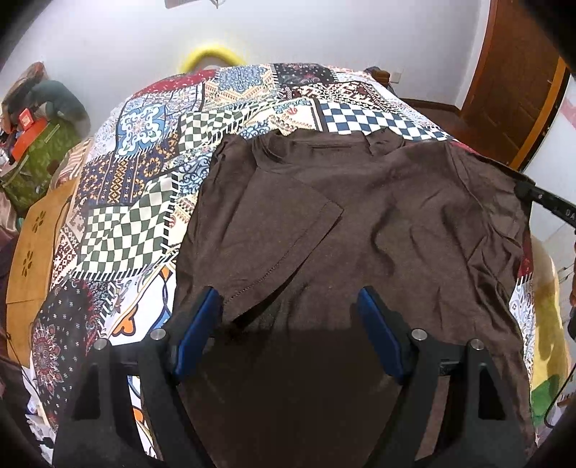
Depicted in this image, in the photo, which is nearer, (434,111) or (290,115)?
(290,115)

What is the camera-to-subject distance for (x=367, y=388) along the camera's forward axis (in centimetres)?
10.5

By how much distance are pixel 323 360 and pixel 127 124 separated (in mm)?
555

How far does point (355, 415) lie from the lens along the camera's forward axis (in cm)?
9.6

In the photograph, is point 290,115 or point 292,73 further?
point 292,73

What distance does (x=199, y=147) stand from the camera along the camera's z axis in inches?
12.50

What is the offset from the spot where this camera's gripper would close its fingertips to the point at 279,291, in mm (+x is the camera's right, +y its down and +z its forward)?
(-5, 4, 12)

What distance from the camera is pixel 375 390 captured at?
0.343ft

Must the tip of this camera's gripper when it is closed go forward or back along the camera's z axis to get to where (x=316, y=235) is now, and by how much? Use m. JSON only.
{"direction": "forward", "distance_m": 0.024}

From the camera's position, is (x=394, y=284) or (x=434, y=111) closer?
(x=394, y=284)

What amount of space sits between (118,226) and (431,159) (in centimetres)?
36.7

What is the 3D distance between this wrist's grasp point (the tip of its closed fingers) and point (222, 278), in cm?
4.7

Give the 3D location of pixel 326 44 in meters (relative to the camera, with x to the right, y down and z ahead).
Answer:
(0.229, -1.138, 0.963)

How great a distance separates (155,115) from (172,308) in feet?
1.385

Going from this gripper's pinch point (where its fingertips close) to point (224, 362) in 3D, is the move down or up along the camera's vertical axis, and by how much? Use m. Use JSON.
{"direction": "down", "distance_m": 0.047}

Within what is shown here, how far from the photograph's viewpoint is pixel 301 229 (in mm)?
158

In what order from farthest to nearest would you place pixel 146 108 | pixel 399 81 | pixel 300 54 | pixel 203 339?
pixel 399 81
pixel 300 54
pixel 146 108
pixel 203 339

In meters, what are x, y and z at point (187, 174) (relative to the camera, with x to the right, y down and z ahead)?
(-0.115, -0.066, 0.227)

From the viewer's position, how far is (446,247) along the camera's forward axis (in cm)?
14.7

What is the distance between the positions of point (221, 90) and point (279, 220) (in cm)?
43.5

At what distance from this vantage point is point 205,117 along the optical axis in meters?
0.345

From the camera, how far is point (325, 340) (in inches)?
4.82

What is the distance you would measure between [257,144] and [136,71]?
1.277 metres

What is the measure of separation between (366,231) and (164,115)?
45.3 centimetres

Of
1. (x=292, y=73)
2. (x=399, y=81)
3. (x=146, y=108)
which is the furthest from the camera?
(x=399, y=81)

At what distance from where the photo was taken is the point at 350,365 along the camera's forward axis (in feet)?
0.374

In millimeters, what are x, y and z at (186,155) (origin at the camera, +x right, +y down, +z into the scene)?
(-163, -124, 313)
